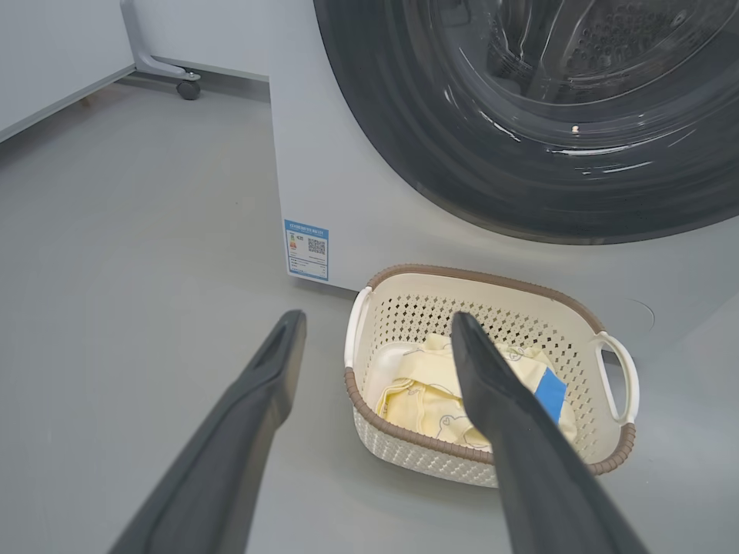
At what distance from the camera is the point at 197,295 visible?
1.935 ft

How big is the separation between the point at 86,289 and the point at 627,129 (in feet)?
2.411

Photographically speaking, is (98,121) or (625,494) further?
(98,121)

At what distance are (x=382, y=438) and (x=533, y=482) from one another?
30.7cm

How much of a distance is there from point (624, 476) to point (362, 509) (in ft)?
1.043

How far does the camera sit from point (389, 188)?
1.442 ft

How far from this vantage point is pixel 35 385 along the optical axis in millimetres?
472

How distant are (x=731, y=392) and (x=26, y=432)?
0.945 m

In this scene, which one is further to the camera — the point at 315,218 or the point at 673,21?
the point at 315,218

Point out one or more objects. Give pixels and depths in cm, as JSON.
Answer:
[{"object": "washing machine door", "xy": [425, 153], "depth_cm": 36.8}, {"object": "basket", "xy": [608, 415], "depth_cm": 37.5}, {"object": "blue label", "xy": [305, 250], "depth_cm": 54.9}, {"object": "castor", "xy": [188, 89], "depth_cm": 103.6}]

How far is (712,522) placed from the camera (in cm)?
42.1

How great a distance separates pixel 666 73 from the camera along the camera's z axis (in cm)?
33.6

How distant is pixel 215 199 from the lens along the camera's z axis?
29.72 inches

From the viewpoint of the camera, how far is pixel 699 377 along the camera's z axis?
56.0 cm

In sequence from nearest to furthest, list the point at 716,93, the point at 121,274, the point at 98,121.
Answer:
1. the point at 716,93
2. the point at 121,274
3. the point at 98,121

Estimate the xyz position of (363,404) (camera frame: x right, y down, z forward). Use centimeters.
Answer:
(-0.6, 11.4, 34.2)

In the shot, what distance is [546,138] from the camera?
364 millimetres

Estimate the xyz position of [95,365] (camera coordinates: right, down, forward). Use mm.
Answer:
(-359, 117, 498)
